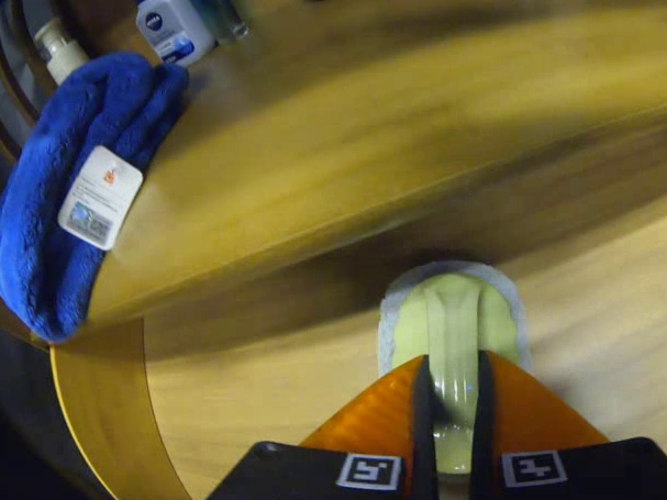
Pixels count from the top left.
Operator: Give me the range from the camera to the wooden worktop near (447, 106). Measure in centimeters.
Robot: 10.4
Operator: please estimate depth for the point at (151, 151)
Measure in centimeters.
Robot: 18.1
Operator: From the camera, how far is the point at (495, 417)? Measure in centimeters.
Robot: 8.8
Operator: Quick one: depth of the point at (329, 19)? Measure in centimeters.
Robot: 21.1
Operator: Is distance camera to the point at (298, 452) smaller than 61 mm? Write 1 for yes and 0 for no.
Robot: 0
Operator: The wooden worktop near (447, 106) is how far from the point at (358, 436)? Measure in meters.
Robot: 0.120
